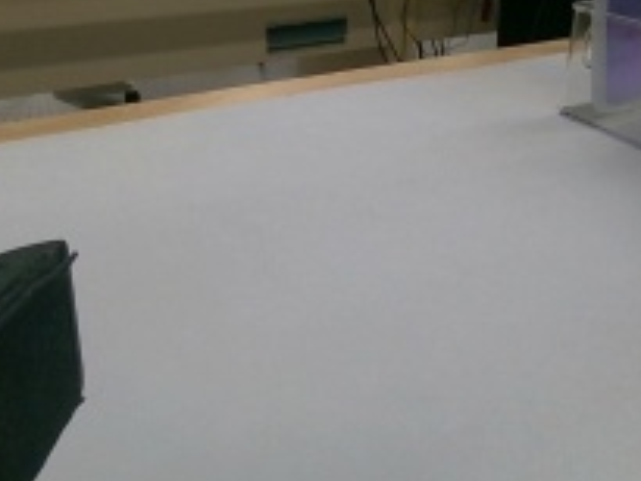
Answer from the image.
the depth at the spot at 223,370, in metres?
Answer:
0.238 metres
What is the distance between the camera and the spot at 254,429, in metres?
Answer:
0.214 metres
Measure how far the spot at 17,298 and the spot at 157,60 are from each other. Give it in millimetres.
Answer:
1508 millimetres
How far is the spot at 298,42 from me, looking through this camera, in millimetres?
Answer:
1625 millimetres
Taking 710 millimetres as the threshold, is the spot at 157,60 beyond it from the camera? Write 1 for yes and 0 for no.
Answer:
1
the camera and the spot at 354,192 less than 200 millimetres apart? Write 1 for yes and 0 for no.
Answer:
0
